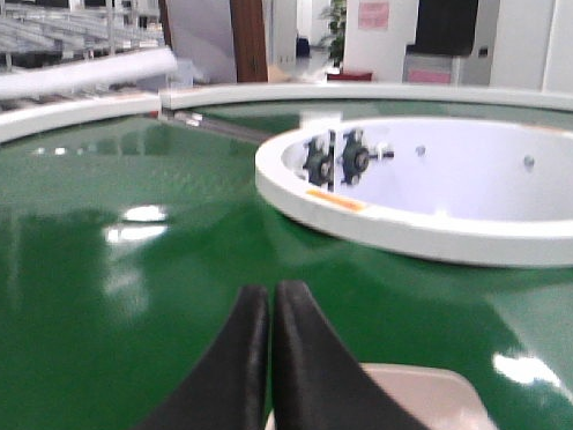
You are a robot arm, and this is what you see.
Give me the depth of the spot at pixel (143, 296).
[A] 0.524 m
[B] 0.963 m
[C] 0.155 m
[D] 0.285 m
A
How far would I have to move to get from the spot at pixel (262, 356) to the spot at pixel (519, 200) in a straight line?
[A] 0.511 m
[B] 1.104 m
B
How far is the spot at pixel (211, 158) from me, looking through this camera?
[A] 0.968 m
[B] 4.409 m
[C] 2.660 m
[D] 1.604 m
A
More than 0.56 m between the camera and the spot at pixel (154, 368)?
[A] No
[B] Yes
A
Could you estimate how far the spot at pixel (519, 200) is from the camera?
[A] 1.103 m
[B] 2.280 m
A
